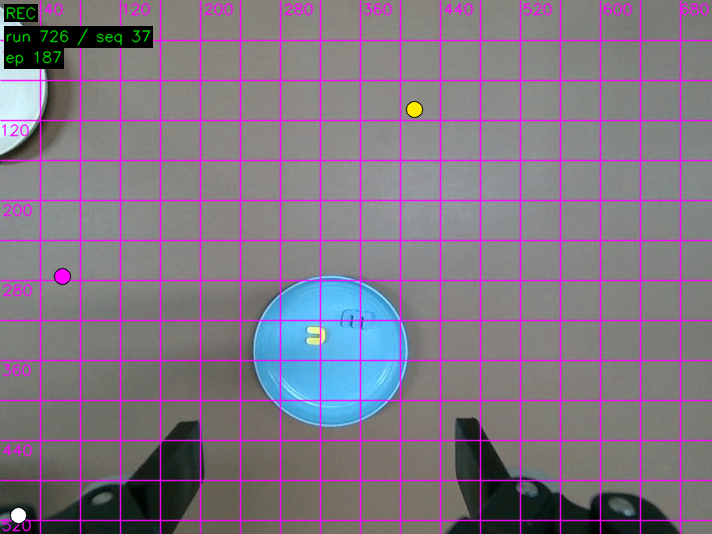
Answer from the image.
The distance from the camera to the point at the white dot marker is 10 centimetres.
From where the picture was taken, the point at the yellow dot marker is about 55 centimetres away.
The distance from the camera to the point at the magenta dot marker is 57 centimetres.
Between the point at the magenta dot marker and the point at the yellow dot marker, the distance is 51 centimetres.
